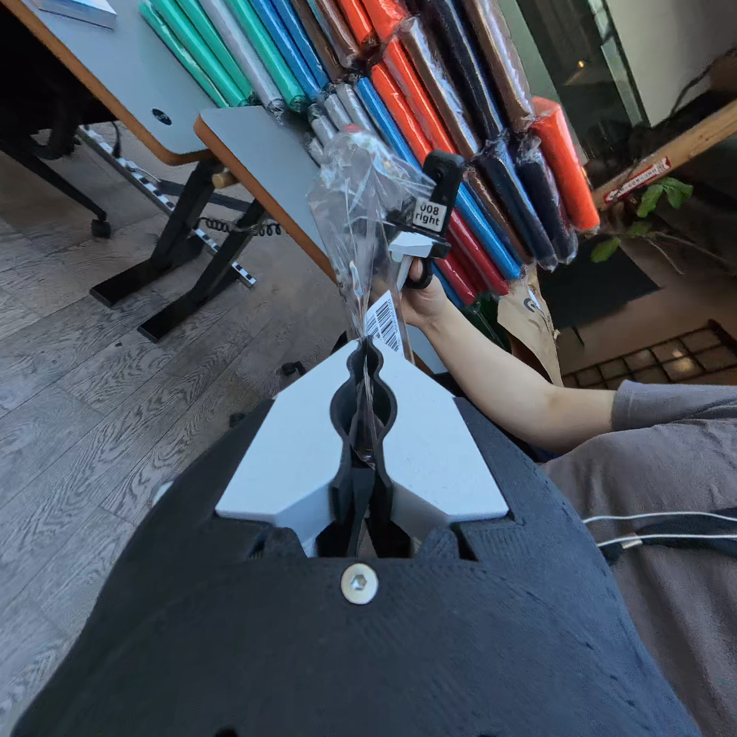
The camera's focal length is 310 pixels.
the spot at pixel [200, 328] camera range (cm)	132.8
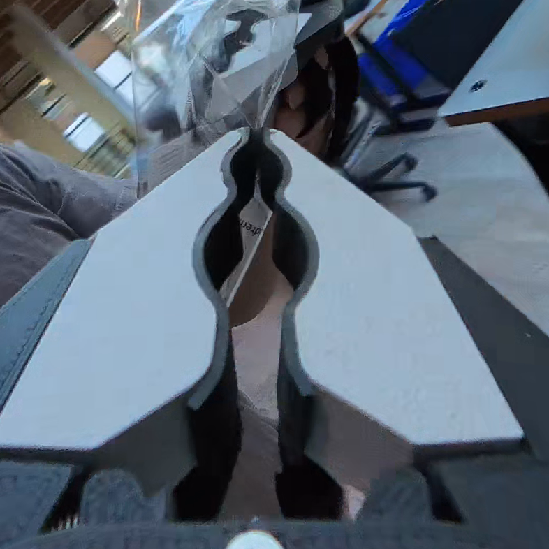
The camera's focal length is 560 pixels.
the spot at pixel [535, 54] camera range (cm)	96.3
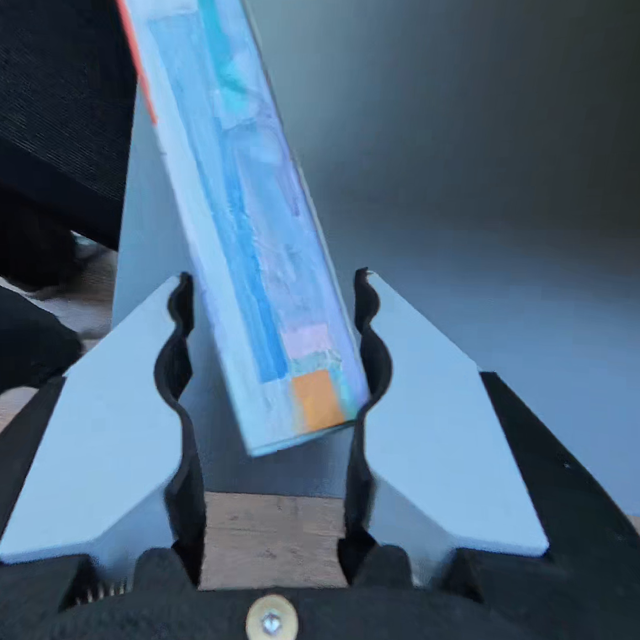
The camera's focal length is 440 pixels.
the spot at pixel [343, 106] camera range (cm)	20.9
